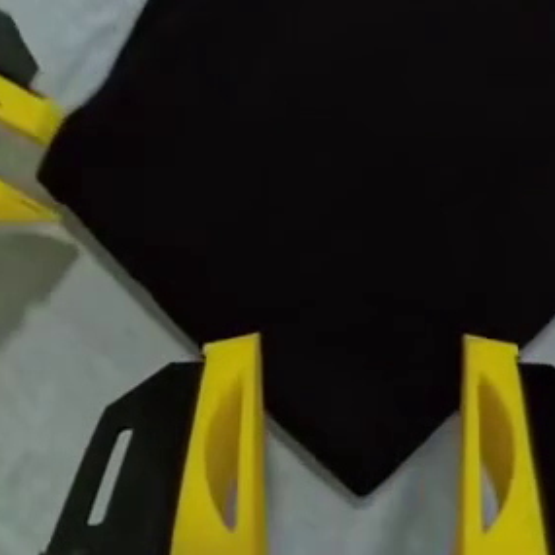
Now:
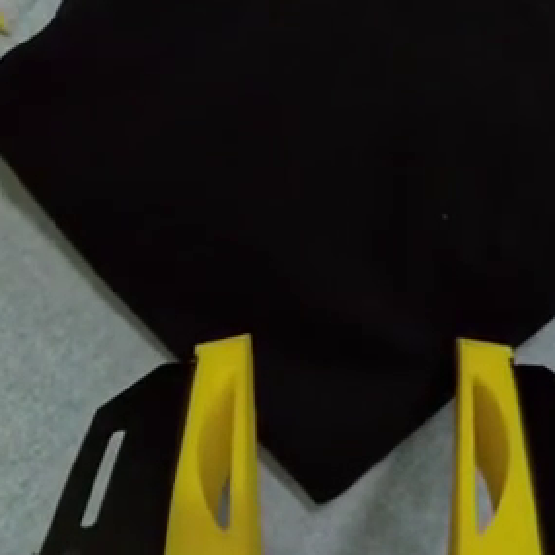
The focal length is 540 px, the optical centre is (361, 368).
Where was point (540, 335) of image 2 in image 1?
[549, 329]
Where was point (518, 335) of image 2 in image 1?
[526, 332]
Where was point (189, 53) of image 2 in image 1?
[220, 99]
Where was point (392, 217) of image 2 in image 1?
[408, 229]
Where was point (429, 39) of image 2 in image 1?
[427, 69]
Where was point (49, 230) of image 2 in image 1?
[107, 262]
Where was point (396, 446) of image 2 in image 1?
[428, 439]
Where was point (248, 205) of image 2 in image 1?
[281, 228]
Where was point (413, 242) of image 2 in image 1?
[428, 250]
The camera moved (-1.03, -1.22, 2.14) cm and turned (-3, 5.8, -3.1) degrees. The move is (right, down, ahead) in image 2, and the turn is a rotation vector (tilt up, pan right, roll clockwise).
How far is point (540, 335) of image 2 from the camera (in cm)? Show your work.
Same point in image 1: (549, 329)
Lens distortion: too large to triangulate
Estimated depth ≈ 20.7 cm
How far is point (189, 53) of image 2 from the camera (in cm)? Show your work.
Same point in image 1: (220, 99)
Lens distortion: too large to triangulate
Estimated depth ≈ 17.4 cm
